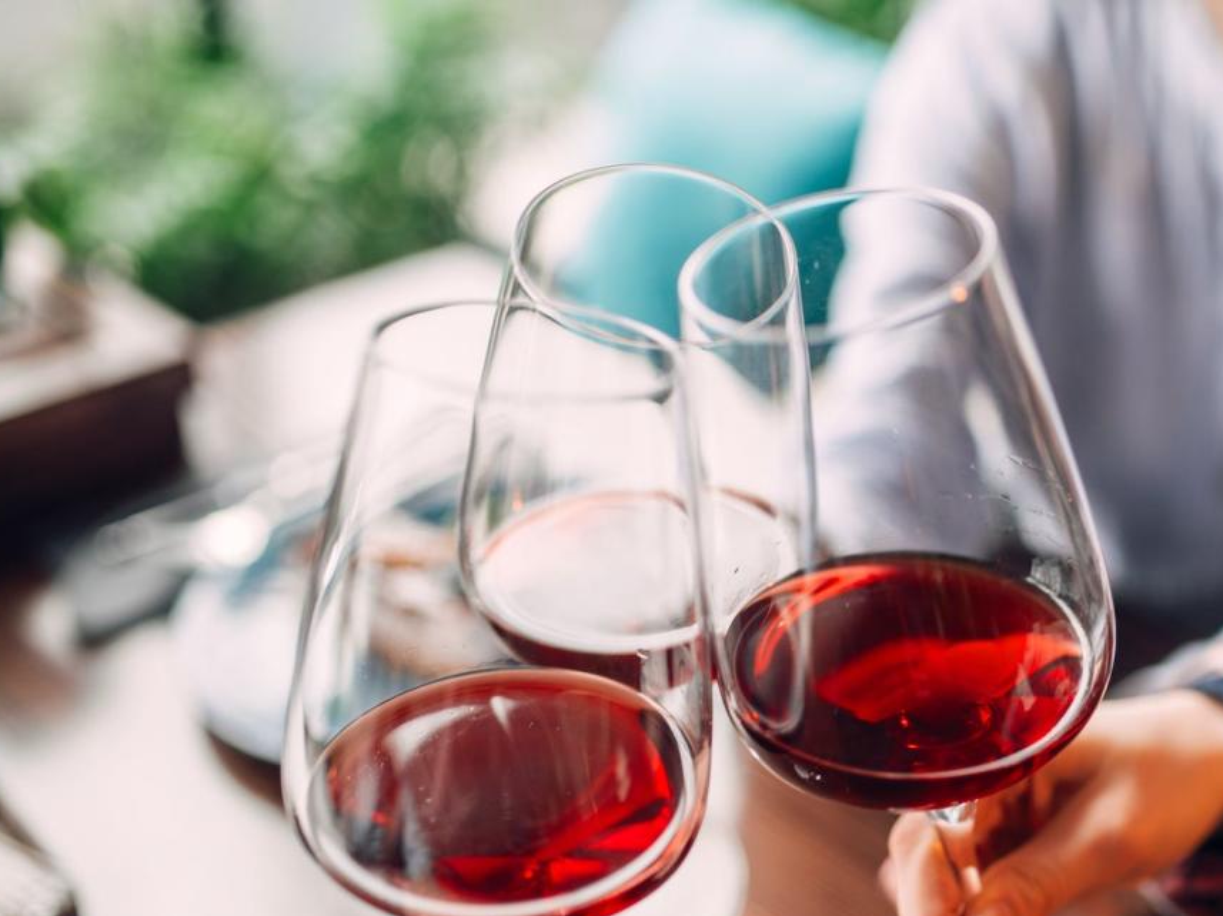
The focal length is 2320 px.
Estimate the real-world distance between the point at (886,574) and the red wine in glass at (508,794).
(1) 0.10 meters
(2) 0.04 meters
(3) 0.15 meters
(4) 0.06 meters
Answer: 1
The point at (129,888) is how far from the camera?
(1) 0.33 meters
(2) 0.68 meters
(3) 0.16 meters
(4) 1.43 meters
Answer: 2
what is distance between the point at (129,888) and the wine glass at (931,637)
(1) 0.54 meters
(2) 0.29 meters
Answer: 2
Kindly provide the distance between the point at (779,609) and the point at (601,568).
(1) 0.02 meters
(2) 0.03 meters
(3) 0.07 meters
Answer: 3
Depth reading at the wine glass at (931,637)?
(1) 0.27 meters
(2) 0.14 meters
(3) 0.52 meters
(4) 0.07 meters
Answer: 3
Estimate the distance between the camera and the red wine in glass at (508,794).
(1) 0.51 meters
(2) 0.92 meters
Answer: 1
From where this photo was taken, how far away is the point at (886,574)?
(1) 1.86 meters
(2) 0.28 meters
(3) 0.99 meters
(4) 0.52 meters
Answer: 4
If I'm looking through this camera, how far away is the point at (779,609)?
(1) 0.29 meters
(2) 0.52 meters
Answer: 2
